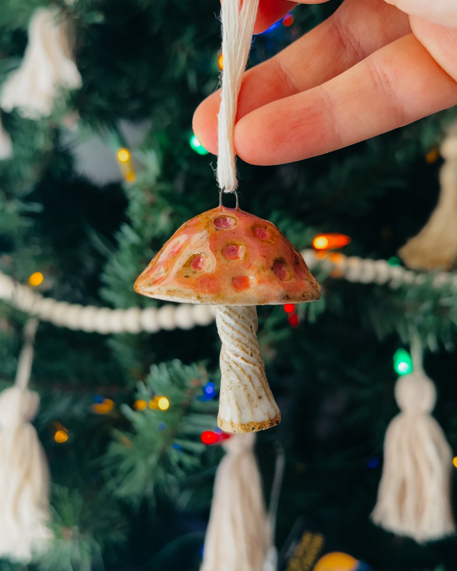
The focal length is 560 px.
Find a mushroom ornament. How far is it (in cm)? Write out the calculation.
Location: (234, 289)
Edges: (215, 208), (258, 429)
Apparent size = √((258 − 215)² + (429 − 208)²) = 225 px
Real size ≈ 6.3 cm
Depth = focal length × real size / apparent size = 560 × 6.3 / 225 = 15.7 cm
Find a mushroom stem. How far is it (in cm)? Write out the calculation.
Location: (243, 373)
Edges: (234, 305), (250, 431)
Apparent size = √((250 − 234)² + (431 − 305)²) = 127 px
Real size ≈ 3.8 cm
Depth = focal length × real size / apparent size = 560 × 3.8 / 127 = 16.8 cm
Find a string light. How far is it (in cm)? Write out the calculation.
Location: (330, 241)
Edges: (312, 242), (350, 239)
Apparent size = √((350 − 312)² + (242 − 239)²) = 38 px
Real size ≈ 1.6 cm
Depth = focal length × real size / apparent size = 560 × 1.6 / 38 = 23.6 cm
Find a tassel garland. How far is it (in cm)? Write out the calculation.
Location: (416, 466)
Edges: (414, 357), (417, 542)
Apparent size = √((417 − 414)² + (542 − 357)²) = 185 px
Real size ≈ 7.8 cm
Depth = focal length × real size / apparent size = 560 × 7.8 / 185 = 23.6 cm
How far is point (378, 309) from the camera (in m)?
0.23
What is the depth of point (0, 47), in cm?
25.6
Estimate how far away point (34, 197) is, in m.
0.29
